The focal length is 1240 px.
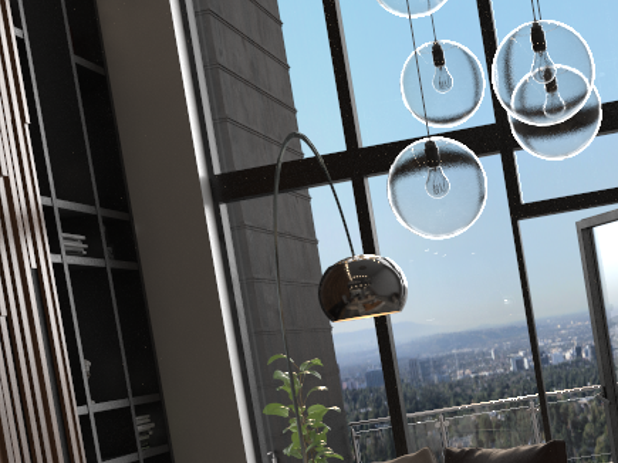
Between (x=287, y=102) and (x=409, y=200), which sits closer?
(x=409, y=200)

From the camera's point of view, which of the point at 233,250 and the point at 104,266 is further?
the point at 233,250

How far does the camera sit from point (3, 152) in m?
5.52

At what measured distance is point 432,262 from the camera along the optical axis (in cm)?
710

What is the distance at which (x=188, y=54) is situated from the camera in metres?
7.43

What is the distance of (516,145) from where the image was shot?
6920mm

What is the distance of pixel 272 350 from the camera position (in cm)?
731

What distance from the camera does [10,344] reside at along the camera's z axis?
209 inches

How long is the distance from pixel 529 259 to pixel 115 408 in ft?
60.7

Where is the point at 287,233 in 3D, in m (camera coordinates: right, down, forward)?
(-0.12, 0.02, 7.33)

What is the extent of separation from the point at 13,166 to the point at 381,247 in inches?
90.8

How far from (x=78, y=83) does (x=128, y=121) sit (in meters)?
0.35

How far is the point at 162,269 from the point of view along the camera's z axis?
23.7 ft

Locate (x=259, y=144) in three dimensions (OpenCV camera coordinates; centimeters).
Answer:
(-28, -49, 740)

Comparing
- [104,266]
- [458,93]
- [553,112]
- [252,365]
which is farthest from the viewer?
[252,365]

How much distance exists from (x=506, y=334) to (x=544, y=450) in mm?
1989

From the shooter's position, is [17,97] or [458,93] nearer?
[458,93]

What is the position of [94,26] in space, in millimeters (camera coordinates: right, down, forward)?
(-1177, -1124, 7357)

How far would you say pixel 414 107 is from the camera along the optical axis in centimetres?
353

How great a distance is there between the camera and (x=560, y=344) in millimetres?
23937

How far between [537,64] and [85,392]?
3929 millimetres

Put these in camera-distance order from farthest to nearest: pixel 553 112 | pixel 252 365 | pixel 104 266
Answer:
pixel 252 365 > pixel 104 266 > pixel 553 112

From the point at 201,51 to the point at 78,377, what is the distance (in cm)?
223
